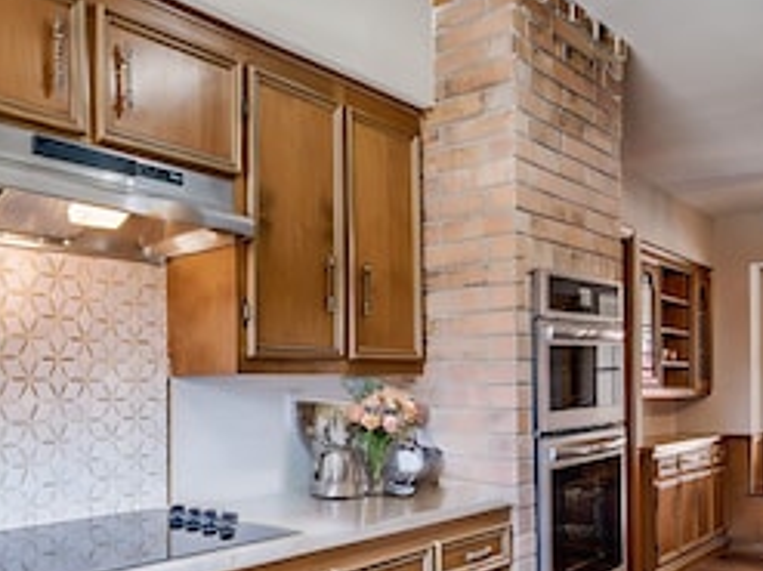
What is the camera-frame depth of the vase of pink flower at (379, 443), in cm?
258.6
